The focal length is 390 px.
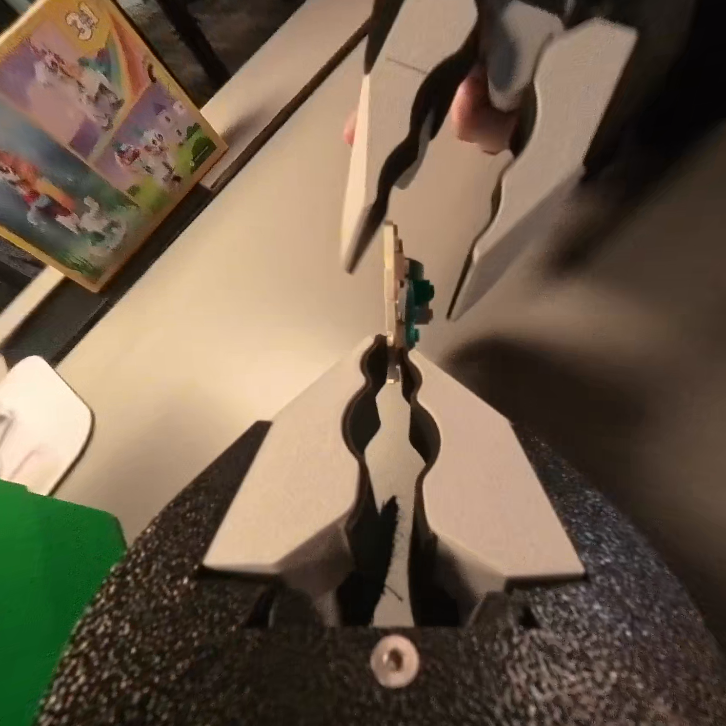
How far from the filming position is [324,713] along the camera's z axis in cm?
4.3

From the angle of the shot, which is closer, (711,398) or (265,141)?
(711,398)

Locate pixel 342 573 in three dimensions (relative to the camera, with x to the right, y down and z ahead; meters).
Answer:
(-0.003, 0.039, 0.070)

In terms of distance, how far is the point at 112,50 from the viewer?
337 mm

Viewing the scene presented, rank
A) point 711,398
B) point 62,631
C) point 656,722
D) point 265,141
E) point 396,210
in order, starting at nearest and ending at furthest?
point 656,722
point 711,398
point 62,631
point 396,210
point 265,141

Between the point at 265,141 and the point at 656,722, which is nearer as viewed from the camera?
the point at 656,722

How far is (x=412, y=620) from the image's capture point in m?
0.15

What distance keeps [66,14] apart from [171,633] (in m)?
0.42

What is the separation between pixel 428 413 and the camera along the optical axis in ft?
0.32

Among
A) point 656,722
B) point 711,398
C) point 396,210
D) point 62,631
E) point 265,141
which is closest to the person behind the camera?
point 656,722

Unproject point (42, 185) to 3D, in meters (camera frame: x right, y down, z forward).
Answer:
(-0.249, -0.137, 0.339)

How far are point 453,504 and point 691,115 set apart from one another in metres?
0.26

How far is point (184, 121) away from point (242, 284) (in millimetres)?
193

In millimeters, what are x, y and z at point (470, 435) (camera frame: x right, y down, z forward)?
(26, 17, 89)

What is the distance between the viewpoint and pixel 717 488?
0.12m

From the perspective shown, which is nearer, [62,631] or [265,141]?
[62,631]

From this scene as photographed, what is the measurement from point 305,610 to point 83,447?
0.30 meters

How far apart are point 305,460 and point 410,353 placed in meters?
0.06

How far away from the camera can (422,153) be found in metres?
0.18

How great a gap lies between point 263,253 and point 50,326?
0.25 meters

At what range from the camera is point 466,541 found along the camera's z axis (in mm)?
65

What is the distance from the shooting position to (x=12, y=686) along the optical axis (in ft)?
0.43

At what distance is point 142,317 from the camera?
1.121 ft
